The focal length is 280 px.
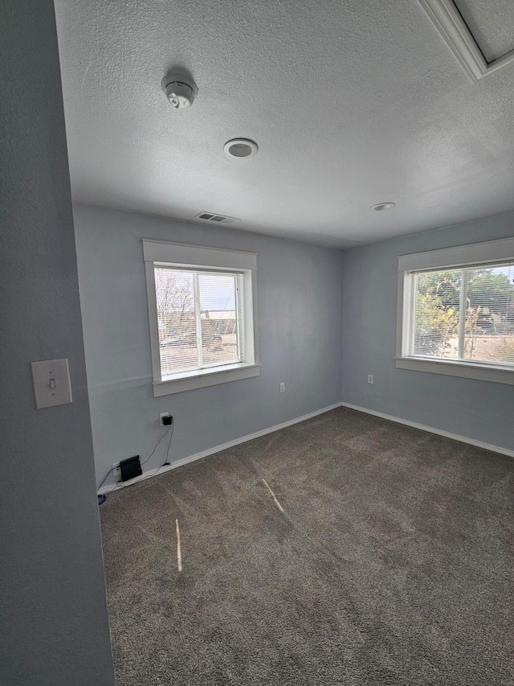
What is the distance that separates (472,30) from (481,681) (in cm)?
241

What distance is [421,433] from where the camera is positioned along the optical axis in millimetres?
3365

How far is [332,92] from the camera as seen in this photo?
115cm

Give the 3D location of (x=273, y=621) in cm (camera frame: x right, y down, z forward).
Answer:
(8, 136, 136)

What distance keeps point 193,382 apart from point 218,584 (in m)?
1.64

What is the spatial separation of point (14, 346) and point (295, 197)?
2107 millimetres

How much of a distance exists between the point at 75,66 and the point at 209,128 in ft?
1.80

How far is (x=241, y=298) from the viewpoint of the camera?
3.28 meters

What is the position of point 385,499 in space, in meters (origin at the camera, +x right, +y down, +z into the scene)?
(1.02, 1.24, 2.21)

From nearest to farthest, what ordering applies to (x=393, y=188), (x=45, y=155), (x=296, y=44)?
(x=45, y=155), (x=296, y=44), (x=393, y=188)

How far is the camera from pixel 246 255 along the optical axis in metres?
3.14

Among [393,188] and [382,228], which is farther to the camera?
[382,228]

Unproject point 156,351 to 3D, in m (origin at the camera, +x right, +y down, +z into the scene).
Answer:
(-0.94, 0.08, 2.60)

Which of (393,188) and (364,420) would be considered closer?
(393,188)

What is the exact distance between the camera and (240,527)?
6.44ft

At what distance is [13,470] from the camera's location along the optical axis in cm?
73

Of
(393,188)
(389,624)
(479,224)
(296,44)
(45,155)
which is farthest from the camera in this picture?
(479,224)

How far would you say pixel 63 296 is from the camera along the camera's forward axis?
0.77 meters

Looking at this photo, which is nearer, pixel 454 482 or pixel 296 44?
pixel 296 44

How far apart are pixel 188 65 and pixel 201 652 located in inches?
94.2

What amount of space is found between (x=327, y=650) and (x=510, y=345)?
309 centimetres

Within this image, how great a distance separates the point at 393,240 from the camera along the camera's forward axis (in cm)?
359

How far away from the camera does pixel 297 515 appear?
2062mm
